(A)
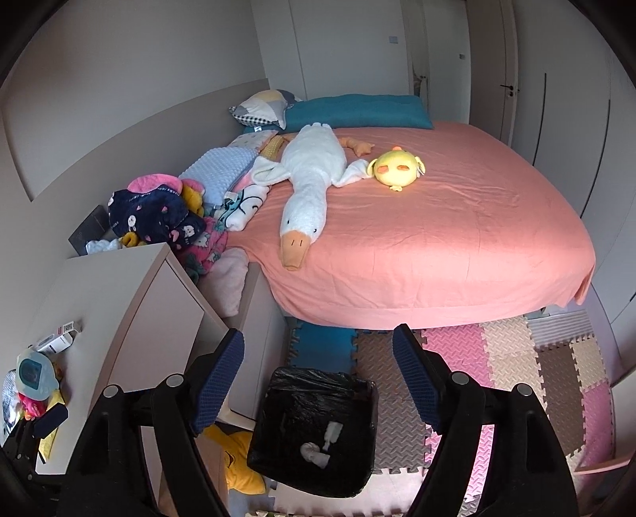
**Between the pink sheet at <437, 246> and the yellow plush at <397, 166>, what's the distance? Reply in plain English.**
About 35.9 cm.

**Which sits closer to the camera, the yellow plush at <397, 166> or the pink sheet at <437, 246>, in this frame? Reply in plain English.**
That would be the pink sheet.

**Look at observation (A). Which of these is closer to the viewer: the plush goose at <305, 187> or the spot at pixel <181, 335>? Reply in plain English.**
It's the spot at pixel <181, 335>.

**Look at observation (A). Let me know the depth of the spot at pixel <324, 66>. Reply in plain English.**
Estimated at 197.6 cm.

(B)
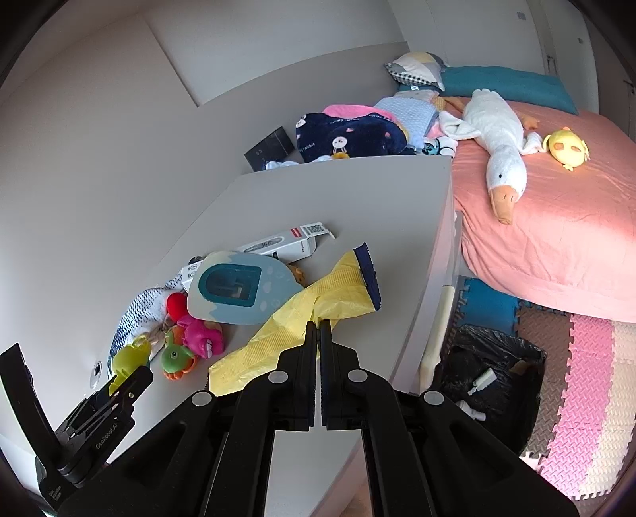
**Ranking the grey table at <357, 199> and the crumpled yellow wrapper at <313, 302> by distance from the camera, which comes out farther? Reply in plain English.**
The grey table is further.

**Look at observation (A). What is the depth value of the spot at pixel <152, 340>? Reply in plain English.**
Maybe 30.0 cm.

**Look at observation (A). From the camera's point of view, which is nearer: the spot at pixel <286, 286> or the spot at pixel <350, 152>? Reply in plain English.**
The spot at pixel <286, 286> is in front.

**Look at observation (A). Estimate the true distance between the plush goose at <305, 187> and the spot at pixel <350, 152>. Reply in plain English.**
My estimate is 54.5 cm.

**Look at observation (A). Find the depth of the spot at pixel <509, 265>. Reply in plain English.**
Depth: 64.8 cm.

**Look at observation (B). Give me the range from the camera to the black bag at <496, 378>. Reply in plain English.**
Maybe 60.7 cm.

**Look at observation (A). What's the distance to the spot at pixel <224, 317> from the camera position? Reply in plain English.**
Roughly 61.6 cm.

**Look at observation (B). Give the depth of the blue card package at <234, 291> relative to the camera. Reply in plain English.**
The depth is 20.9 cm.

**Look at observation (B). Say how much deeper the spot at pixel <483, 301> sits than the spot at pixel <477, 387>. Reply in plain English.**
About 21.2 cm.

